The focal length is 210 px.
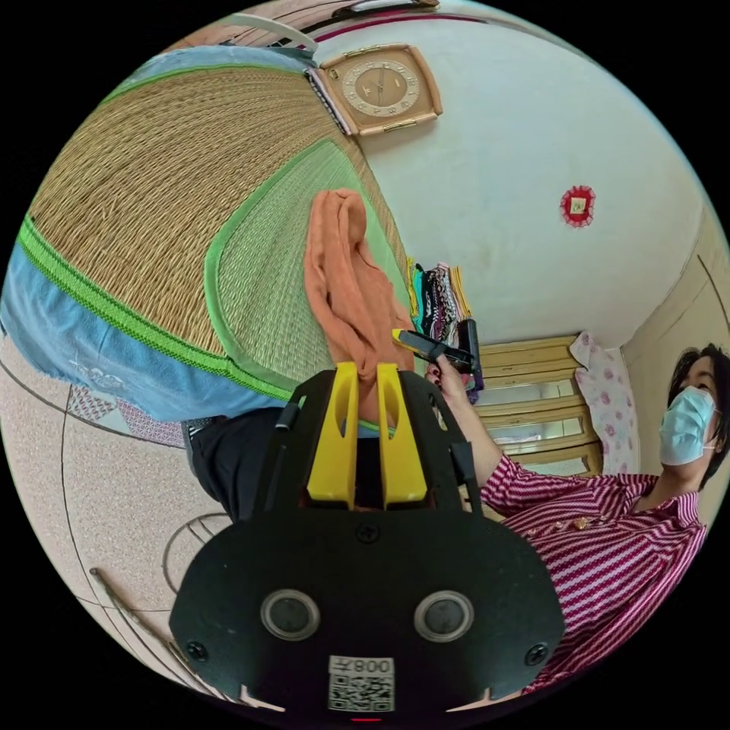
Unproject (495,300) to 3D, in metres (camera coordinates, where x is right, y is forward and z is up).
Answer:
(1.158, 1.694, 0.636)

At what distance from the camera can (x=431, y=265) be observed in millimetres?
1441

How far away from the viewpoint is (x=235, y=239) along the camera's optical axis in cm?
20.0

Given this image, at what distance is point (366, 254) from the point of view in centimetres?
54.7

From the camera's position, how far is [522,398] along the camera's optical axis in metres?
2.00

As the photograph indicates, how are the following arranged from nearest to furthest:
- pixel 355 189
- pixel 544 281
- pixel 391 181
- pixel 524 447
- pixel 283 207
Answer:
1. pixel 283 207
2. pixel 355 189
3. pixel 391 181
4. pixel 544 281
5. pixel 524 447

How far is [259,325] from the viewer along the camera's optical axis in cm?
23.9

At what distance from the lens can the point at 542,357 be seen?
198.7cm

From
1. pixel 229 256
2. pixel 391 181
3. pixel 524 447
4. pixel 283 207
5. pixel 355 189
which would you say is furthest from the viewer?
pixel 524 447

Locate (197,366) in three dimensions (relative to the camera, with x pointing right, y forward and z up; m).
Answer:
(-0.163, 0.163, 0.003)

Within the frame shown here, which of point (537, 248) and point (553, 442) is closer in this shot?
point (537, 248)

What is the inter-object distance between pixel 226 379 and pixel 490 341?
2.77 m

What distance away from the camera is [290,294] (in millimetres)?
297

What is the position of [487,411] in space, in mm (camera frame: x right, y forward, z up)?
(1300, 2114, -459)

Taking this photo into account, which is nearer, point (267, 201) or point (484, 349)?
point (267, 201)

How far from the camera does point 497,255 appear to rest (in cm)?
124.6

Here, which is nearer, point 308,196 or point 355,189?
point 308,196

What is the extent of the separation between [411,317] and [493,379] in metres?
1.53

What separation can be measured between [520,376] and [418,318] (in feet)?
5.44

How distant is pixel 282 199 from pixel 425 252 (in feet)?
4.27

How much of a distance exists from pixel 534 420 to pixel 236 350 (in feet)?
8.56

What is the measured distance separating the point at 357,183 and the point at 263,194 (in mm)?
599

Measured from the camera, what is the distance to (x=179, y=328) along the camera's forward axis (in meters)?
0.14
